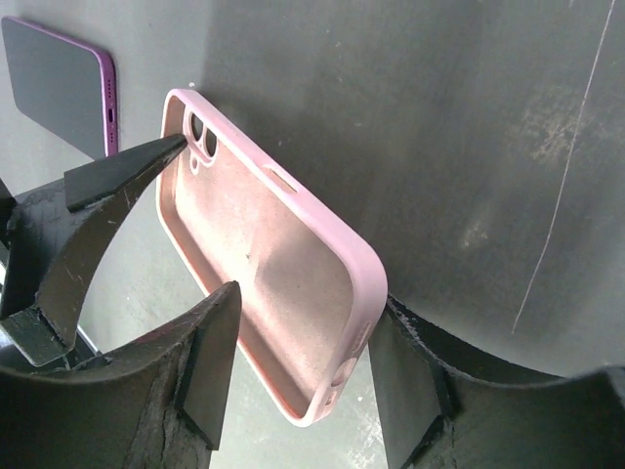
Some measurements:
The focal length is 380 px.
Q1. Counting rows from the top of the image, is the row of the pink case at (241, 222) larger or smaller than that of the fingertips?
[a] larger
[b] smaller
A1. [b]

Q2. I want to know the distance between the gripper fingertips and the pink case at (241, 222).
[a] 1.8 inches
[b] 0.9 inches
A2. [a]

